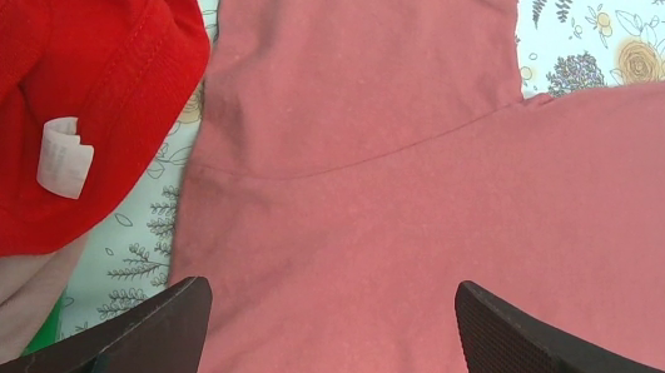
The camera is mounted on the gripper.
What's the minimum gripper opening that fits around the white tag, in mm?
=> 16 mm.
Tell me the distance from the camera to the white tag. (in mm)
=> 164 mm.
